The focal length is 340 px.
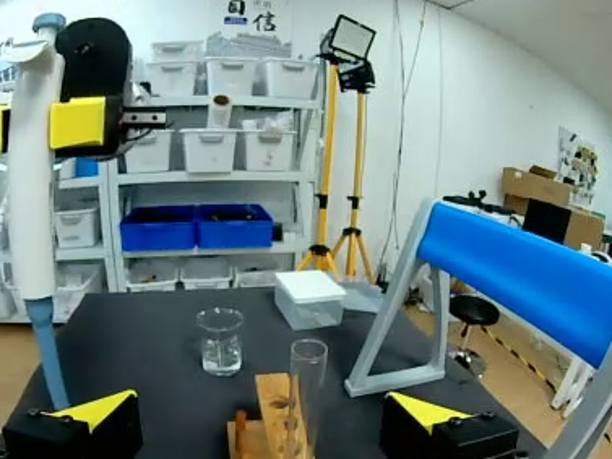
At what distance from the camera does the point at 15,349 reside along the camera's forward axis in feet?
4.631

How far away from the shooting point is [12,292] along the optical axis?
150.9cm

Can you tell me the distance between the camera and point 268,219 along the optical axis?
6.594ft

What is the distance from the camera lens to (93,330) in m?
0.522

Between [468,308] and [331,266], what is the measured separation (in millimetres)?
820

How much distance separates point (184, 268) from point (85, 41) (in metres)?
2.070

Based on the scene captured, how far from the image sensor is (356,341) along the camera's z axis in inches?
22.58

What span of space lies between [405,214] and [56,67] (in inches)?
111.68

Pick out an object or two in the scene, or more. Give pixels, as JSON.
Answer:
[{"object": "clear test tube", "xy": [304, 393]}]

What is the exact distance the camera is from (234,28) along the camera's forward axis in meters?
2.101

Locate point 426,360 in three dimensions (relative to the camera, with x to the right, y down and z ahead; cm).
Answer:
(20.8, 21.2, 52.1)

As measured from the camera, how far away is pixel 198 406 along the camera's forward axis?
1.251 ft

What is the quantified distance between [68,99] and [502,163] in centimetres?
359.1

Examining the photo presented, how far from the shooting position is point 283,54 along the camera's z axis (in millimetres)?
2229

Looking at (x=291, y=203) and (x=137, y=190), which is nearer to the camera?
(x=137, y=190)

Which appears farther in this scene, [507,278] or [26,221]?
[507,278]

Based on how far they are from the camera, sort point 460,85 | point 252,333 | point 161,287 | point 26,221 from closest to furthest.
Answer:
point 26,221 < point 252,333 < point 161,287 < point 460,85

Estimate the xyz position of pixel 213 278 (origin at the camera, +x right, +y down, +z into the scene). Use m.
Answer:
(-0.592, 0.307, 2.126)
